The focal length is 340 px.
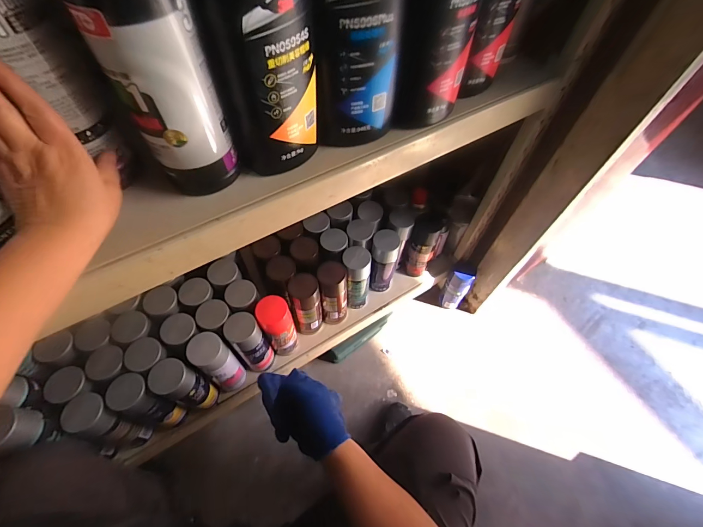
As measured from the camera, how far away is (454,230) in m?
0.85

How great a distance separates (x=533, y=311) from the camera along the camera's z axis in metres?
1.08

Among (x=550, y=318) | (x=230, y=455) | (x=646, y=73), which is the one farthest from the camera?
(x=550, y=318)

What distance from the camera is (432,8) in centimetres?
31.9

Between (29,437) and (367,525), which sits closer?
(367,525)

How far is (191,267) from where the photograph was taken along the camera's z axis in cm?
36.6

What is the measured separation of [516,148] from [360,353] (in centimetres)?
64.3

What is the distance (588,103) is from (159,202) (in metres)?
0.61

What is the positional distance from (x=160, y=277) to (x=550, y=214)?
2.160ft

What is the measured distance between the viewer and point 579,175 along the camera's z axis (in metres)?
0.58

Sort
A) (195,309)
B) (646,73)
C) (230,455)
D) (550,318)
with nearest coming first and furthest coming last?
(646,73), (195,309), (230,455), (550,318)

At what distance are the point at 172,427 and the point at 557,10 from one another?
0.99 metres

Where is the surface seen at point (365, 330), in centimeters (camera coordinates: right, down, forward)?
(4.0, 18.3, 93.0)

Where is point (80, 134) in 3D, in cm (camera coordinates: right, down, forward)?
(-24.4, -11.6, 30.5)

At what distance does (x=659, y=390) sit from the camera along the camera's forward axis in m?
0.99

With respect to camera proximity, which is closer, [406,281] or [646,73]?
[646,73]

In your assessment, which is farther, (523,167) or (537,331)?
(537,331)

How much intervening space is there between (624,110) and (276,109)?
0.49 m

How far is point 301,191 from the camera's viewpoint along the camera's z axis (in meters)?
0.38

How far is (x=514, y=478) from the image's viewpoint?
2.778 feet

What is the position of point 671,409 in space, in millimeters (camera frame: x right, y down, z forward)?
(946, 432, 1002)

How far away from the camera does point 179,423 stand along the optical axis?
723 millimetres

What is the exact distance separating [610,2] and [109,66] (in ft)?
1.86
